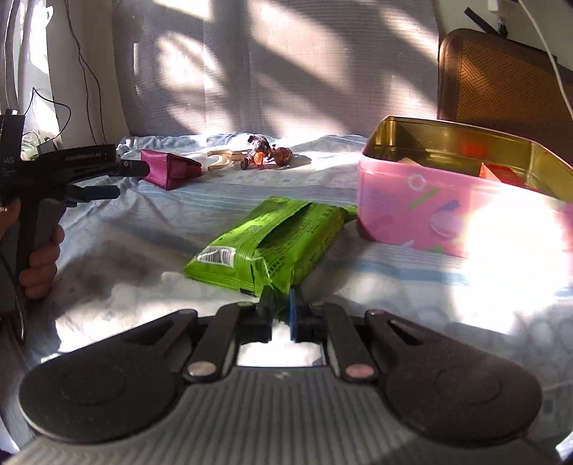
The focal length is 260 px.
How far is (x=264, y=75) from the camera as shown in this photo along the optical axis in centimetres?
44.7

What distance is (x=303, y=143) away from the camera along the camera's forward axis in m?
0.452

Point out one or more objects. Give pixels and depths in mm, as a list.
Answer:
- pink tin (411, 214): 185 mm
- bed (125, 286): 191 mm

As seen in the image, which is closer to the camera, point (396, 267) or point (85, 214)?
point (396, 267)

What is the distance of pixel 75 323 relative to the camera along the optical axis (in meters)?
0.157

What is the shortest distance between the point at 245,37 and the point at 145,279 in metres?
0.461

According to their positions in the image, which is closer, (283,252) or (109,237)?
(283,252)

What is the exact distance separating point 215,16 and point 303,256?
20.63 inches

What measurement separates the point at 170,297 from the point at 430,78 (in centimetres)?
47.7

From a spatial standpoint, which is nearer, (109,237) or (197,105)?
(109,237)

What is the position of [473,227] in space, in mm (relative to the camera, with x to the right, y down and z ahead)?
(146, -2, 163)

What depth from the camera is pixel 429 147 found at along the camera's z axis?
397 mm

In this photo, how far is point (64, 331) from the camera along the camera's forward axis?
14.9 cm

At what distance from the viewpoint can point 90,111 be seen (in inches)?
24.20

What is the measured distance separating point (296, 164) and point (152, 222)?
22.2 centimetres

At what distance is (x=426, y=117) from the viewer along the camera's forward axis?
0.384 meters

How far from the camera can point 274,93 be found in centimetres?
46.3

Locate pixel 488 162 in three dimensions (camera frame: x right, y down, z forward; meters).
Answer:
(0.364, -0.118, 0.351)
